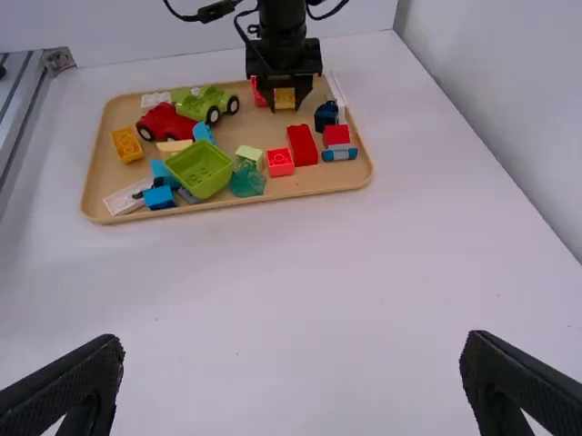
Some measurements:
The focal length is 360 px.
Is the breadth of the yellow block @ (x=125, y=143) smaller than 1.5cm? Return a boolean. false
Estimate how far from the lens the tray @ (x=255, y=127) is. 54.3cm
